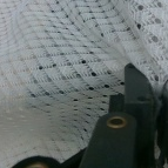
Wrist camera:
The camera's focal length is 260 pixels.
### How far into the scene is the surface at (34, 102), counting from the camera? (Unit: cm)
12.6 cm

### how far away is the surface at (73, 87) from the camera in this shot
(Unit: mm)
114 mm

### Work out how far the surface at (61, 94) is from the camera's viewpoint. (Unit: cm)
11.9 cm

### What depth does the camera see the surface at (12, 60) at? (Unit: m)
0.130 m

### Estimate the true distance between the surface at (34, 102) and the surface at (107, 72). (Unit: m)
0.042 m

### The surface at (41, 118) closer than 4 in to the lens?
nope

